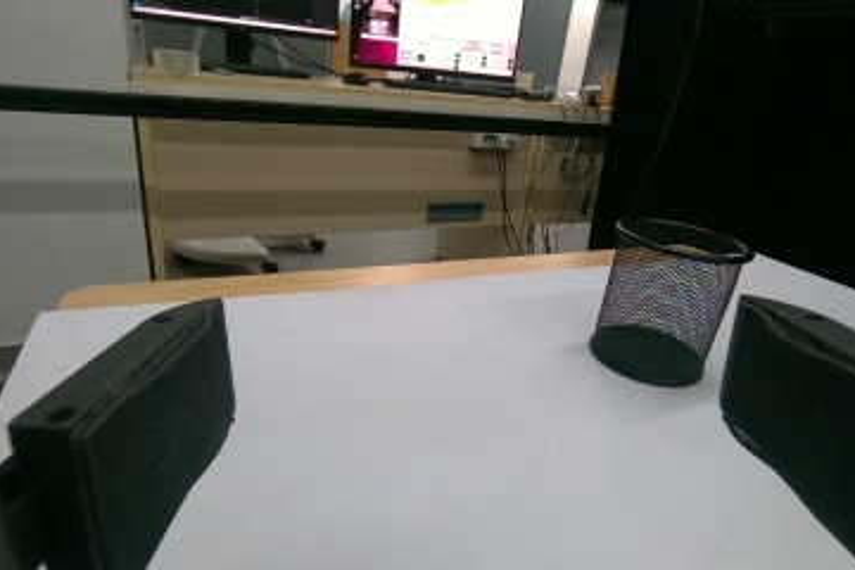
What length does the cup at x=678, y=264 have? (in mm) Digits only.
123
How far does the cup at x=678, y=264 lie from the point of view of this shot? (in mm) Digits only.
326
